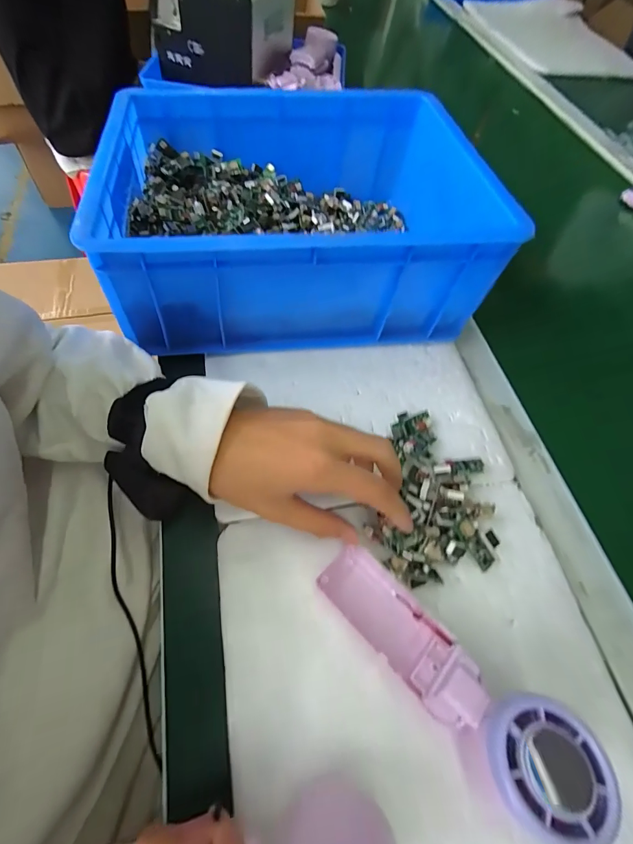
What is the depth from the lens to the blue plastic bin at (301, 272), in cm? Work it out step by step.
Edges: (70, 230), (533, 230)
True size parallel to the image plane: about 47.6 cm
Apparent size = 533 - 70 = 463 px
Focal length: about 390 px
Depth = focal length * true size / apparent size = 390 * 47.6 / 463 = 40.1 cm
